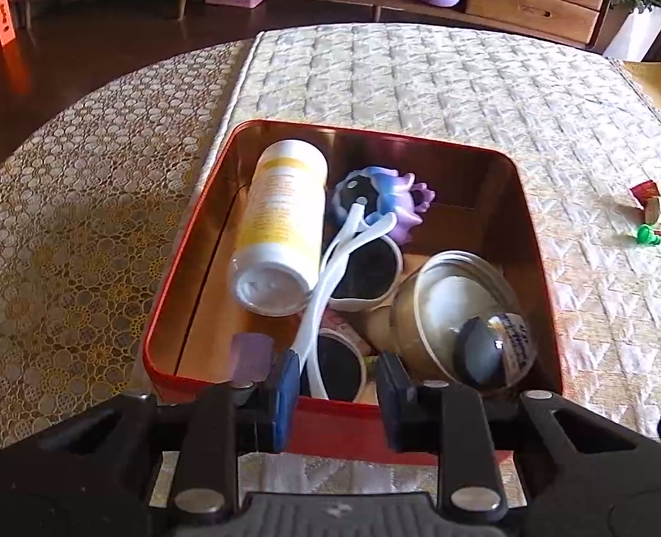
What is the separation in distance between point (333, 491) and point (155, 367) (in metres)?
0.10

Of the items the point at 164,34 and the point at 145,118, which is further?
the point at 164,34

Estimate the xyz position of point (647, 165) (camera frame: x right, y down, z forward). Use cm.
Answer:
(33.0, -10.4, 40.3)

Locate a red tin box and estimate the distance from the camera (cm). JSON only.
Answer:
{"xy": [191, 239], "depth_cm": 22.9}

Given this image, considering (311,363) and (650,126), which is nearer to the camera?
(311,363)

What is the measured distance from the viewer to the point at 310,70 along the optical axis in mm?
454

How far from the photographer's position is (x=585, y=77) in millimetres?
515

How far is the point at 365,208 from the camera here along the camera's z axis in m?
0.26

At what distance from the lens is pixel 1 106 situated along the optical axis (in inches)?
50.05

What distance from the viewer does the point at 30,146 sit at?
368 mm

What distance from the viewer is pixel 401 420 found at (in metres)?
0.10

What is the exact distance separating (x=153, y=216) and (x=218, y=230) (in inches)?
2.64

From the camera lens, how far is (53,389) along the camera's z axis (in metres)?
0.23

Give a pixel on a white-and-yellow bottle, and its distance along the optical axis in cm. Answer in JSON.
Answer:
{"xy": [279, 220], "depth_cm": 22.8}

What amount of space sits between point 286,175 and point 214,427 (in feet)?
0.63

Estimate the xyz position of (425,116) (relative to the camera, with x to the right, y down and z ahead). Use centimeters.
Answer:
(8.7, -13.9, 41.2)

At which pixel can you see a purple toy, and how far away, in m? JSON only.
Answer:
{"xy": [387, 198], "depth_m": 0.261}

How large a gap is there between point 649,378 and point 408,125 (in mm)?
285

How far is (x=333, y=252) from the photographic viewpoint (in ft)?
0.78

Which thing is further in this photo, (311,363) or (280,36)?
(280,36)

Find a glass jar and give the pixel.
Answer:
(463, 315)
